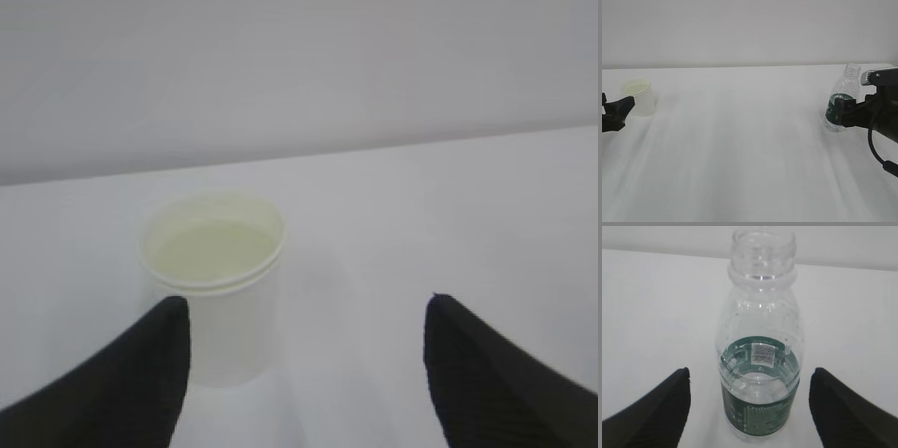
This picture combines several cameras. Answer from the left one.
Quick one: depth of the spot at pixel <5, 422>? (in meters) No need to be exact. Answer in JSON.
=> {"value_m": 0.07}
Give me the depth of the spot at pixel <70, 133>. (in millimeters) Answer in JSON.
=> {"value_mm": 412}
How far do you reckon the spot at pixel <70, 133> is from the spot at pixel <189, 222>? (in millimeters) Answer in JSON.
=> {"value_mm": 242}
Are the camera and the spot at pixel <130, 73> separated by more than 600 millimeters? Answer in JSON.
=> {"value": false}
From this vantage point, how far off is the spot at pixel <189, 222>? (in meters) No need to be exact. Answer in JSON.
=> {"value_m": 0.23}
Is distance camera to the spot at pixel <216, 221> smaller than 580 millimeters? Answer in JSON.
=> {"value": true}
